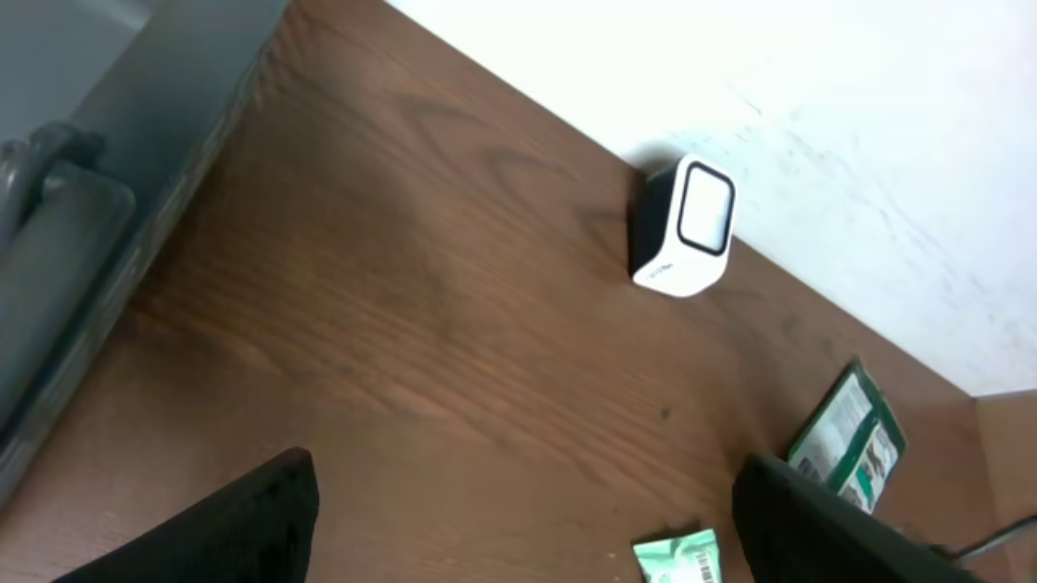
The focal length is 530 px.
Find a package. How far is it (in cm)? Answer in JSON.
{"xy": [848, 451], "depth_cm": 63.6}
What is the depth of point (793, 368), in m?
0.656
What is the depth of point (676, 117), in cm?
54.2
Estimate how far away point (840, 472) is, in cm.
61.3
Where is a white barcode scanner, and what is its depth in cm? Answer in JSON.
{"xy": [682, 221], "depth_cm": 50.9}
